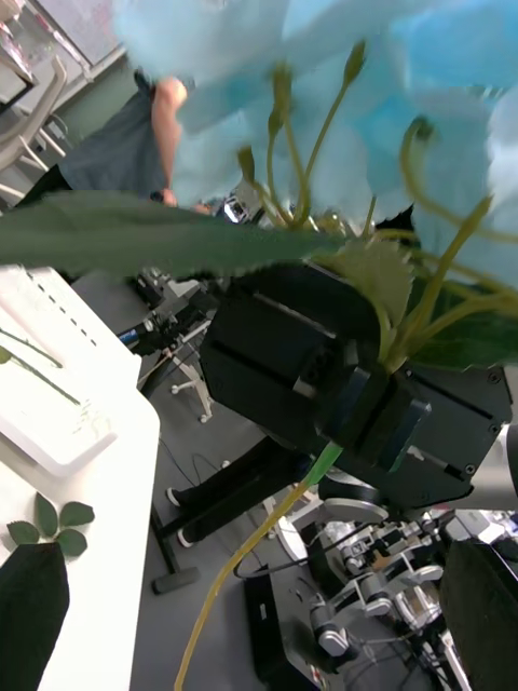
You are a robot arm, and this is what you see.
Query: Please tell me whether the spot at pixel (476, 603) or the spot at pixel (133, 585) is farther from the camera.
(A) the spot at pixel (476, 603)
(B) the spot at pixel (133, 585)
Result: B
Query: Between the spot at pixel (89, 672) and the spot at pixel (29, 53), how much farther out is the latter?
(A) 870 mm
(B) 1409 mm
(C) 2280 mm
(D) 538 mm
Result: C
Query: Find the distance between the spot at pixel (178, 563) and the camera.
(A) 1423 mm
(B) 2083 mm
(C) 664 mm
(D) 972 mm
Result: B
